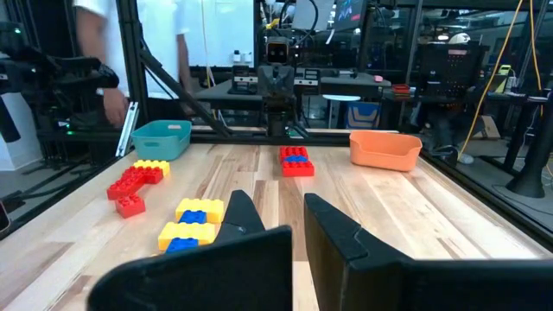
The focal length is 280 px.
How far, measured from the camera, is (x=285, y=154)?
0.640 m

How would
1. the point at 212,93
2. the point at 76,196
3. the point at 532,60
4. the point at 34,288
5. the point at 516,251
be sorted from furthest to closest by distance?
the point at 532,60
the point at 212,93
the point at 76,196
the point at 516,251
the point at 34,288

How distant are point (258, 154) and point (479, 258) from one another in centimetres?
48.3

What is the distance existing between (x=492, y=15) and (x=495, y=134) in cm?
134.1

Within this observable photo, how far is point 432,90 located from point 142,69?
214.5cm

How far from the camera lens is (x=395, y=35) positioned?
3.413 meters

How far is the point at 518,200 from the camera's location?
231.0 cm

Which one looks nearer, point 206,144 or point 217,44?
point 206,144

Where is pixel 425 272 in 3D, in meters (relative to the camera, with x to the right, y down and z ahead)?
(0.019, 0.015, 0.037)

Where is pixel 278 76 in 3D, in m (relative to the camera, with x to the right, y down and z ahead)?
(-0.005, -0.153, 0.538)

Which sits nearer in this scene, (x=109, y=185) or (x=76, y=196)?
(x=76, y=196)

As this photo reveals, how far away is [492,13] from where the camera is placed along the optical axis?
10.004 feet

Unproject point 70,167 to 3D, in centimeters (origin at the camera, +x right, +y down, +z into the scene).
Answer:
(-188.6, 9.7, 247.6)

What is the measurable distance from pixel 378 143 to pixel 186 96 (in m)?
0.495

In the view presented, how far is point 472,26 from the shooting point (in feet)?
10.250

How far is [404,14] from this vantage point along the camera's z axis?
10.902 ft

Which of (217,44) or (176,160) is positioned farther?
(217,44)

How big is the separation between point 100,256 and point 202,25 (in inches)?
119.93

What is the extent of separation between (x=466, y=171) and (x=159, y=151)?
3.096 m

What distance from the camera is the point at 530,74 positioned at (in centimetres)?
265.8

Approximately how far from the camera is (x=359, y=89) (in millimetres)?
1079

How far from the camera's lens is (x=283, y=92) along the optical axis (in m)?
0.552

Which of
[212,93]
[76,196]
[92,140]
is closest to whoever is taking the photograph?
[76,196]
